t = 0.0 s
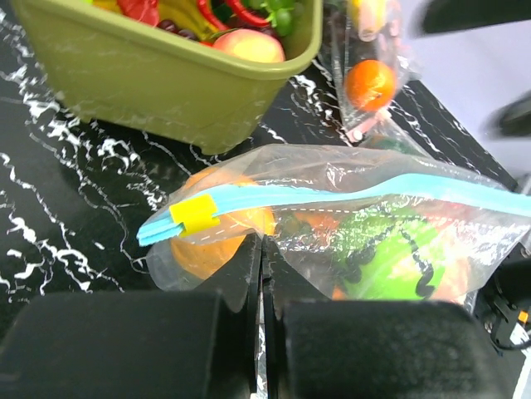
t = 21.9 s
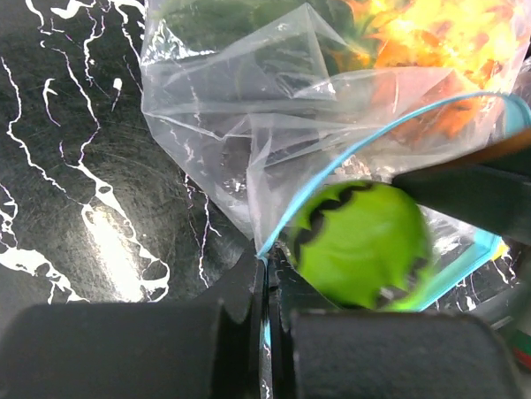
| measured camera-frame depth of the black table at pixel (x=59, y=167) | 21.0cm |
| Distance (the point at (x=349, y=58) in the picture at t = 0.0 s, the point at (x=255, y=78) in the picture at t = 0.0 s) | 29.2cm |
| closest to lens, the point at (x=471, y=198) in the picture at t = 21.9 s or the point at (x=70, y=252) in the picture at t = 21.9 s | the point at (x=471, y=198) in the picture at t = 21.9 s |
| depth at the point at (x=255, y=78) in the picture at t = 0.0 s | 26.1cm |
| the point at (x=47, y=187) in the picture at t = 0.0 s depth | 32.2cm |
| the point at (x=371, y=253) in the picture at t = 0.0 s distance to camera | 19.2cm |
